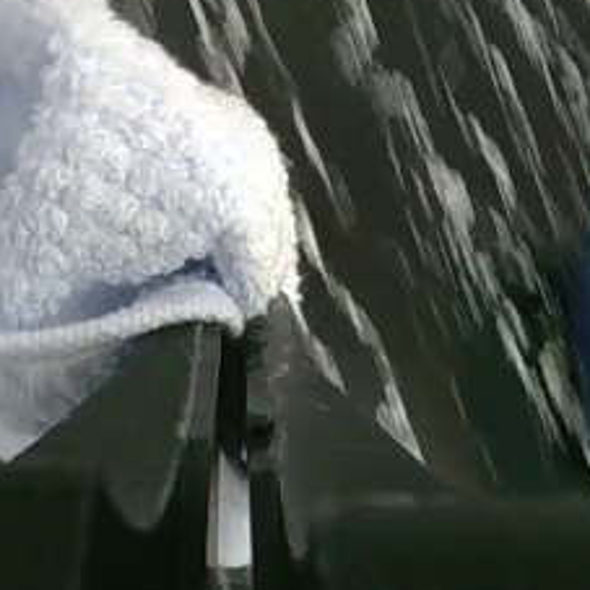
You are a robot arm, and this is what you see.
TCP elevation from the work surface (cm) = 39.7
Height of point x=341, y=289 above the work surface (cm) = 0.0
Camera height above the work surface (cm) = 52.9
